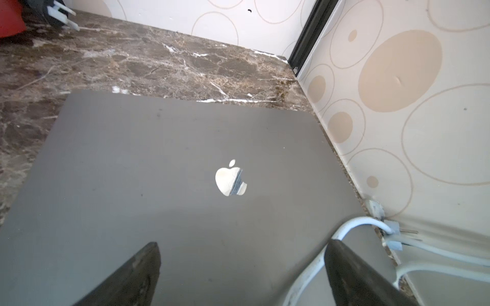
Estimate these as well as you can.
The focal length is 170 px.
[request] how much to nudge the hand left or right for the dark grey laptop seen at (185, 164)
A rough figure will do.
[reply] Left by 6 cm.
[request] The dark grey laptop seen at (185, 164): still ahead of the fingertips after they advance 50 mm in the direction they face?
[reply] Yes.
